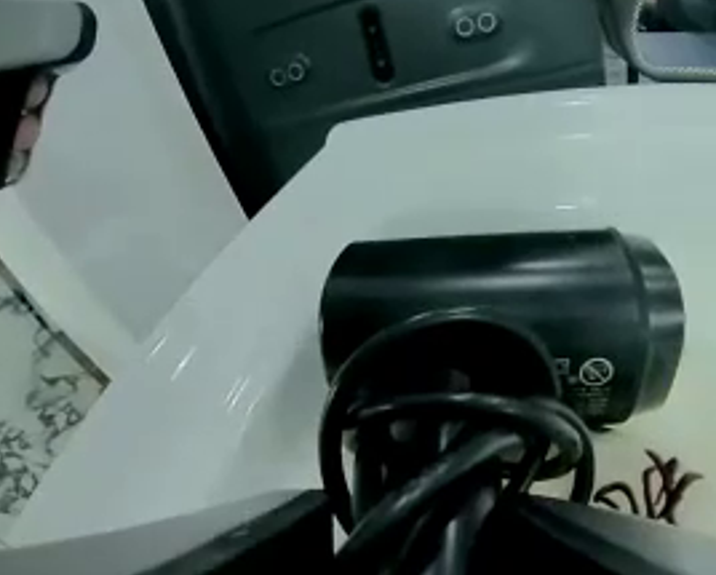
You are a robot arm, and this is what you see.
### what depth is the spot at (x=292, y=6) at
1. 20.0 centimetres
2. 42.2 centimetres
2.

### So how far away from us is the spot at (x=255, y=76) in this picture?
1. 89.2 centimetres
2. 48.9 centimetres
2.

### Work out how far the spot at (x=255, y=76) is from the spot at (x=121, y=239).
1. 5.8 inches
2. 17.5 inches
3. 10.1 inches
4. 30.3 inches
3.

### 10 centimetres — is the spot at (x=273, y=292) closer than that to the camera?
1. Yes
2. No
2.

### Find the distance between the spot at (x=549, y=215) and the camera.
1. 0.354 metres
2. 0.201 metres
2.

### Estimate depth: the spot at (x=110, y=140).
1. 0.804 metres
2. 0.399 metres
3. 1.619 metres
2.

